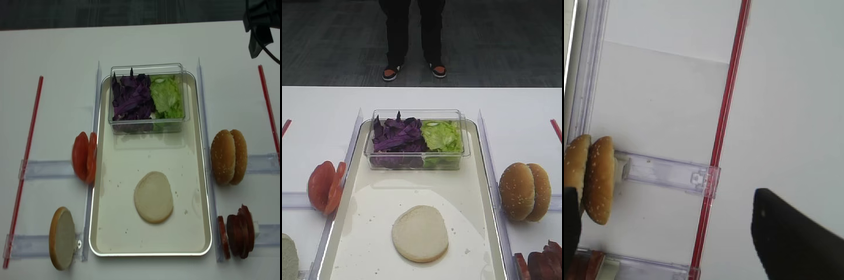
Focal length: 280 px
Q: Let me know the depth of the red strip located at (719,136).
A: Around 34.6 cm
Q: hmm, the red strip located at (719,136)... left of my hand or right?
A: Right
